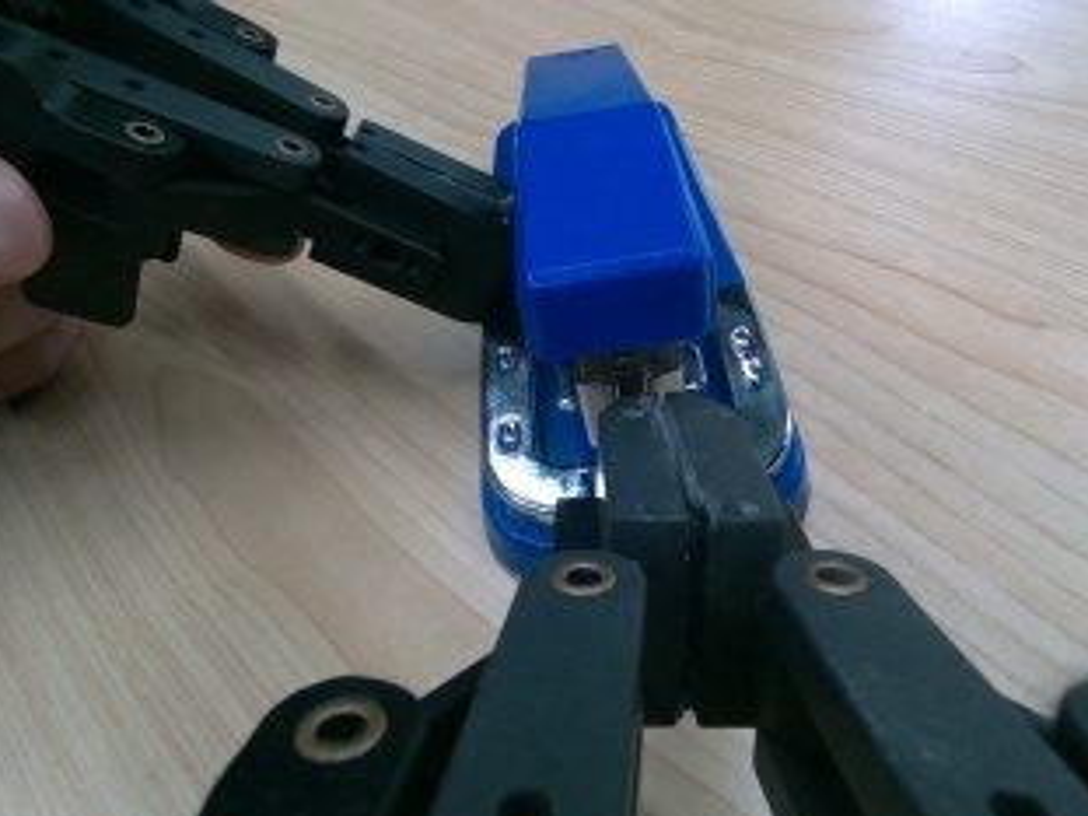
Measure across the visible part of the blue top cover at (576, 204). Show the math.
Actual size: about 2.0 cm
Edge pixels: (517, 214), (686, 186)
Apparent size = sqrt((686 - 517)^2 + (214 - 186)^2) = 171 px
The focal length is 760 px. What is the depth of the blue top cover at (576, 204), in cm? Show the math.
Depth = focal length * actual size / apparent size = 760 * 2.0 / 171 = 8.9 cm
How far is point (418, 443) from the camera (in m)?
0.155
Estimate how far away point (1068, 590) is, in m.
0.121
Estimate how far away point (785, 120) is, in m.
0.212
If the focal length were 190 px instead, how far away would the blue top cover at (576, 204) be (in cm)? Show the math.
Depth = focal length * actual size / apparent size = 190 * 2.0 / 171 = 2.2 cm
